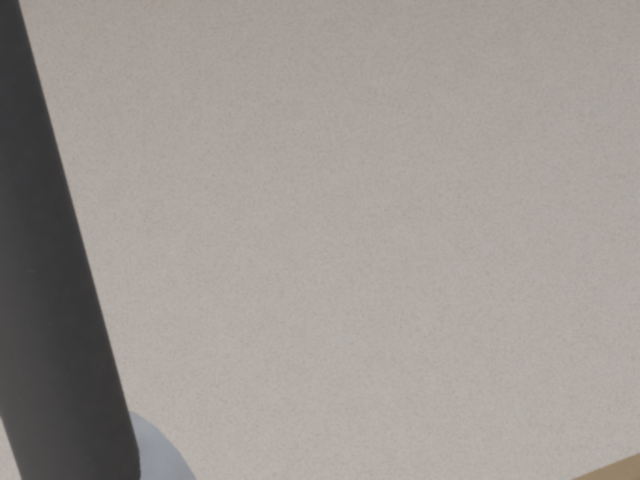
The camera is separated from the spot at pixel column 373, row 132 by 266.1 centimetres.
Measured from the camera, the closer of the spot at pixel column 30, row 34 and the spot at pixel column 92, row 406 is the spot at pixel column 92, row 406.
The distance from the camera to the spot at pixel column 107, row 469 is 64.8 centimetres.
